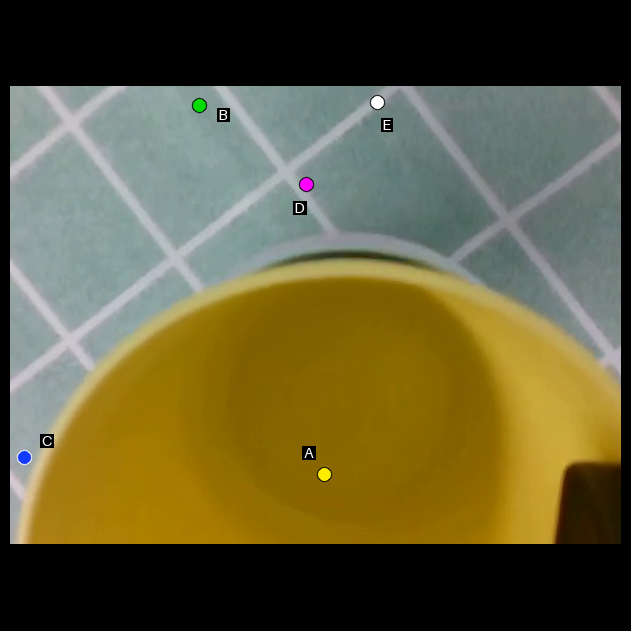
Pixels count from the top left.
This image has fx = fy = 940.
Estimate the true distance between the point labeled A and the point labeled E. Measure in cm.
11.1
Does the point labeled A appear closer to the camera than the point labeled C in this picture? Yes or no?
Yes.
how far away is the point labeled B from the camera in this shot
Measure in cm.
26.5
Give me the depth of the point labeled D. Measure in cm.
26.7
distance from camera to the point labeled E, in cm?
26.3
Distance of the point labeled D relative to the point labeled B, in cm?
3.8
